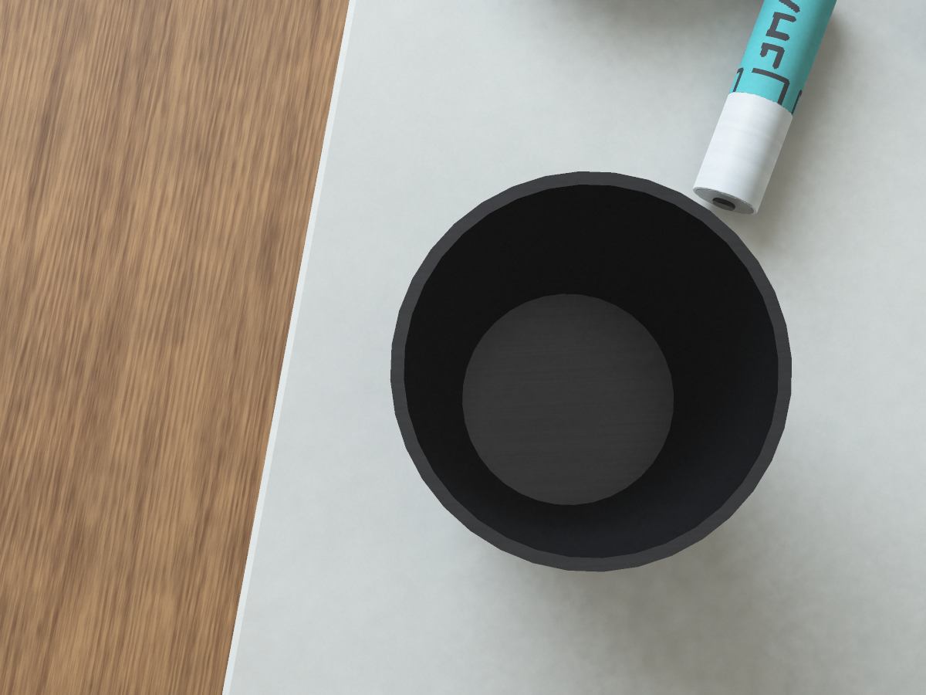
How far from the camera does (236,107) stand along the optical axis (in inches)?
56.56

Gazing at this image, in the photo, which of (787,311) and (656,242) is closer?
(656,242)

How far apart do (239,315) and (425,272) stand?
1.005 m

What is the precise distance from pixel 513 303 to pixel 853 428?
98 millimetres

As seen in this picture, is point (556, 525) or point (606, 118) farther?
point (606, 118)

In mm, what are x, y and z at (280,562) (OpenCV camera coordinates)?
(-49, 57, 511)

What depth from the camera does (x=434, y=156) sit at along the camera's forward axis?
0.523 metres

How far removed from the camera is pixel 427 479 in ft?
1.388

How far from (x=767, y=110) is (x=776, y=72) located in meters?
0.011

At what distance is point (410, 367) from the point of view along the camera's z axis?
0.434 metres

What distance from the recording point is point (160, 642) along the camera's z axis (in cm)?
139.6

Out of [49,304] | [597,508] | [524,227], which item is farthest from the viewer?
[49,304]

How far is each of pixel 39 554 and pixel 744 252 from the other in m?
1.057

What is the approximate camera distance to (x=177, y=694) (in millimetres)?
1392

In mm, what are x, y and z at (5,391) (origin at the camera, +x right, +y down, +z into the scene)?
(-338, 32, 1414)

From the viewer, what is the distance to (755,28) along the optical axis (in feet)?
1.691

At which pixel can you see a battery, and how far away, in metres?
(762, 103), 0.506 metres

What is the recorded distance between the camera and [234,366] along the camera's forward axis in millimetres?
1417
